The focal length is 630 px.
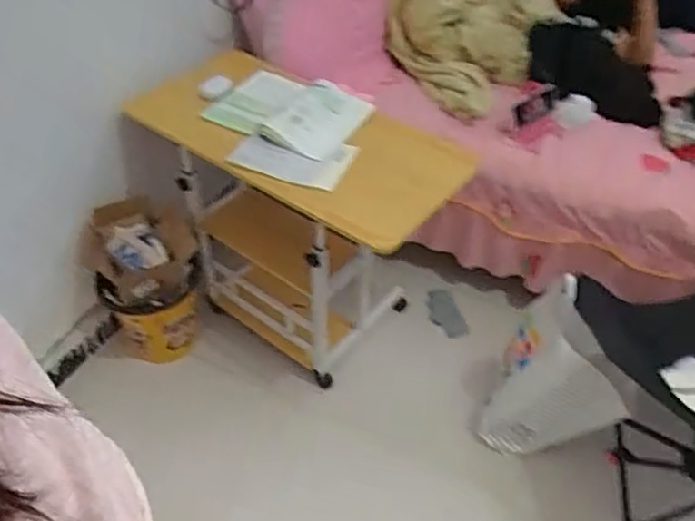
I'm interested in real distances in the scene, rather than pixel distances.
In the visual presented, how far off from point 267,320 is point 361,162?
0.588m

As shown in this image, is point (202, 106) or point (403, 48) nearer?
point (202, 106)

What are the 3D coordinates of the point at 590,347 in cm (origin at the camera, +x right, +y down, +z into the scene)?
(53.6, 19.2, 138.3)

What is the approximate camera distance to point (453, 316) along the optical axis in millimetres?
1880

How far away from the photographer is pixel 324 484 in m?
1.762

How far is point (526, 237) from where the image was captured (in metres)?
1.822

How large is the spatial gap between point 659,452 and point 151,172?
1.335 m

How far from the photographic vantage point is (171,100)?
150.6 cm

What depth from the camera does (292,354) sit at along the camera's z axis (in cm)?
175.4

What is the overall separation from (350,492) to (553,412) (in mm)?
618

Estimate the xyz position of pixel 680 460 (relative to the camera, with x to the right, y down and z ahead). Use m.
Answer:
(0.692, 0.417, 1.304)

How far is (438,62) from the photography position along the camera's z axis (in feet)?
6.194

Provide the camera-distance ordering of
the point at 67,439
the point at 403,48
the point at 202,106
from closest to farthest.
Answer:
the point at 67,439 < the point at 202,106 < the point at 403,48

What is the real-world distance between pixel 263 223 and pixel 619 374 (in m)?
0.900

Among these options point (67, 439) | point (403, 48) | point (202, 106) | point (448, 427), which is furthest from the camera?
point (403, 48)

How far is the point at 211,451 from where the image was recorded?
6.012 feet

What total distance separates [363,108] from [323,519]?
3.661ft

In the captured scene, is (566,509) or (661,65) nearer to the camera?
(566,509)

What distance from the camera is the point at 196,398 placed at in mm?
1862

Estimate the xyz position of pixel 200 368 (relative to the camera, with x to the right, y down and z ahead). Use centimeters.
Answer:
(-43.9, 32.1, 186.8)

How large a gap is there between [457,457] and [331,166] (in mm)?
884

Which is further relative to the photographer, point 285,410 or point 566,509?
point 285,410

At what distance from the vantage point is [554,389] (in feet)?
4.816
